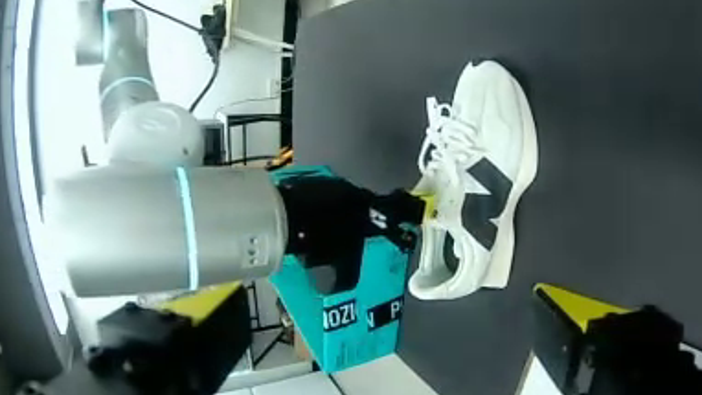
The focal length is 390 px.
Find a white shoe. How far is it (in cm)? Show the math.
Position in the image: (478, 155)
Opposite edges: (421, 176), (527, 188)
Apparent span = sqrt((527 - 421)^2 + (188 - 176)^2) = 107 px
Physical span: about 12.3 cm
Distance from the camera = focal length * physical span / apparent span = 390 * 12.3 / 107 = 44.8 cm
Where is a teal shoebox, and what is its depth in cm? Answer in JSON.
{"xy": [348, 329], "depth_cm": 63.3}
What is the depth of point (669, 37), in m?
0.27
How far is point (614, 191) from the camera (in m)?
0.34
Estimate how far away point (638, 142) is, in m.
0.31
